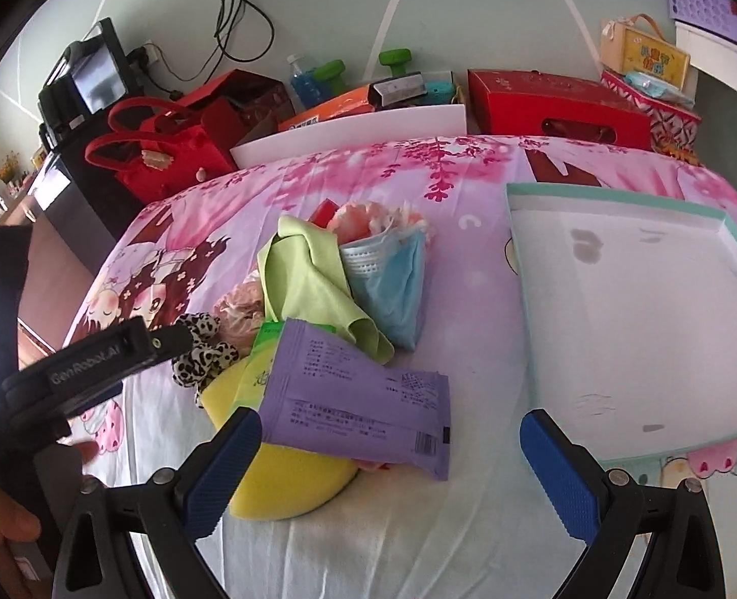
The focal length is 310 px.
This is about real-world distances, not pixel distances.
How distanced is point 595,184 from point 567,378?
0.24 meters

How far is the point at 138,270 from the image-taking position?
1.153 ft

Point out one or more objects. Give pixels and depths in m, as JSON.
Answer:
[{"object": "blue bottle", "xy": [304, 80], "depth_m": 0.575}, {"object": "red handbag", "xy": [155, 159], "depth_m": 0.451}, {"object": "lime-green cloth", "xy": [312, 286], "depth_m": 0.163}, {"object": "red box", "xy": [555, 103], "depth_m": 0.368}, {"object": "blue face mask", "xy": [388, 291], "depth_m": 0.165}, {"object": "purple wipes packet", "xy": [358, 392], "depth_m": 0.134}]

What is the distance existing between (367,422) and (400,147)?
1.207 ft

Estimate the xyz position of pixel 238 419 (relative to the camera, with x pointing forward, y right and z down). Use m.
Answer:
(0.093, -0.044, 0.039)

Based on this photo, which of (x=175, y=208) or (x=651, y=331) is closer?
(x=651, y=331)

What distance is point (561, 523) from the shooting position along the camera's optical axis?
0.351 ft

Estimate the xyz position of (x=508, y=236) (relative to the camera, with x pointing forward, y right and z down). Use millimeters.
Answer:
(242, 117, -55)

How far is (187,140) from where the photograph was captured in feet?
1.42

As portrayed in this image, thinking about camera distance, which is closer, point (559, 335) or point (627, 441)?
point (627, 441)

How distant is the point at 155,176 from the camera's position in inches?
19.87

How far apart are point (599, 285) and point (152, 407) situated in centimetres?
37.8

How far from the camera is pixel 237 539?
0.451 feet

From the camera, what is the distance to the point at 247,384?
0.479ft

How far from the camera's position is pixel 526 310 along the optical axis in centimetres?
18.0

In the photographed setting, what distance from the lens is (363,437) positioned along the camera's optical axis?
0.12 meters

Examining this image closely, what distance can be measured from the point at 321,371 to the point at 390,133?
410 millimetres

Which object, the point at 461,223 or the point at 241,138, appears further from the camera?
the point at 241,138
